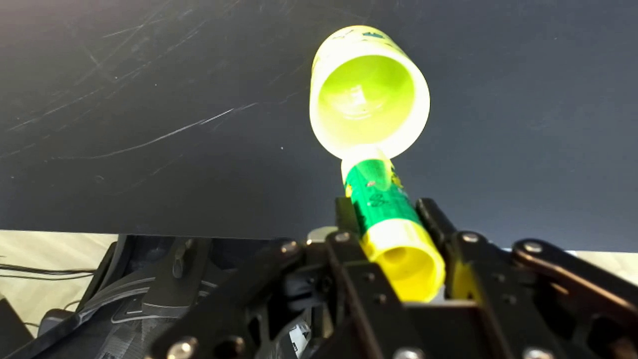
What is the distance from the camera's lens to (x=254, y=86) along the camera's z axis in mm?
352

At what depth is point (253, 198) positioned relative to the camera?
42.2 cm

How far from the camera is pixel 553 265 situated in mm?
110

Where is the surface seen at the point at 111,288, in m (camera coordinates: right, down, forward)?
(-0.374, 0.197, 0.662)

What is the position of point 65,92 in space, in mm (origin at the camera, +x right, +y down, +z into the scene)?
(-243, -84, 353)

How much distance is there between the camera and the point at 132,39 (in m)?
0.328

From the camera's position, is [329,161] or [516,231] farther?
[516,231]

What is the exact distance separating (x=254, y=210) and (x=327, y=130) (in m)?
0.182

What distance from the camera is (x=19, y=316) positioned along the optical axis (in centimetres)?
173.0

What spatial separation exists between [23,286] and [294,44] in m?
1.925

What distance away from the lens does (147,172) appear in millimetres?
402

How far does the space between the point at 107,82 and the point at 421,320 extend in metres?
0.366

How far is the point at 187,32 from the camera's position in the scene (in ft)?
1.069

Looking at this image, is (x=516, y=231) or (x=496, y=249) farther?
(x=516, y=231)

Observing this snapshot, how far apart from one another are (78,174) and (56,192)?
41 millimetres

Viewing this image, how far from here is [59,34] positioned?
32.6 centimetres

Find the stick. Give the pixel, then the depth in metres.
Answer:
[379, 194], 0.160 metres

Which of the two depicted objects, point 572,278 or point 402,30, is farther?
point 402,30
